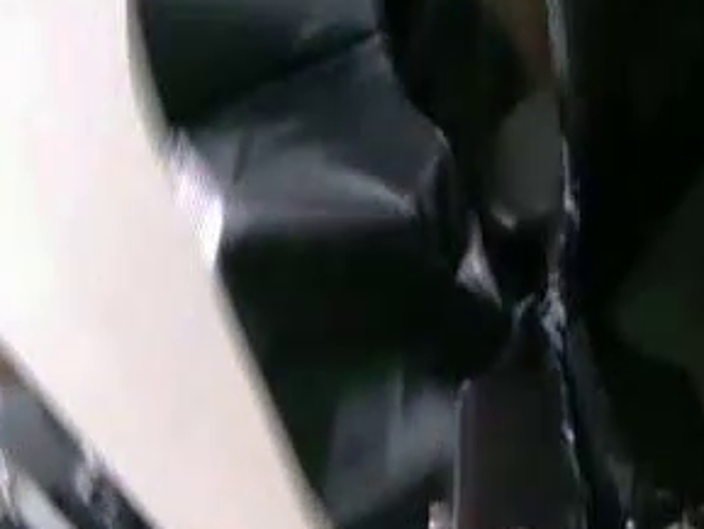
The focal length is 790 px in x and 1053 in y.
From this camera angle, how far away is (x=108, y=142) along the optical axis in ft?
1.557

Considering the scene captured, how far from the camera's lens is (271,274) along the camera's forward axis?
0.564ft

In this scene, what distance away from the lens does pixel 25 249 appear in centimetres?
57.9

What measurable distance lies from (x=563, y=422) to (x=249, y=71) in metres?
0.108

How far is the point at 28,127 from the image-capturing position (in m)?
0.511

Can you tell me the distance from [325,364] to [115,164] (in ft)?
1.094

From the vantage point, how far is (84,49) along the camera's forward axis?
44.9cm

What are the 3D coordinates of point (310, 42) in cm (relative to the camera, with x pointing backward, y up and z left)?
(-18.6, 3.7, 0.9)

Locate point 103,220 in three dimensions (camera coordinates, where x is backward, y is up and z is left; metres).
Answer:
(-0.511, 0.019, 0.148)

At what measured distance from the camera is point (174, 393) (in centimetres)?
56.0

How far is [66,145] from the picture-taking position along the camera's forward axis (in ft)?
1.628

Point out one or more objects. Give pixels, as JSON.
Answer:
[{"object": "garbage bag", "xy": [434, 237]}]

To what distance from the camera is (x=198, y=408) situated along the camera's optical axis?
1.809 ft
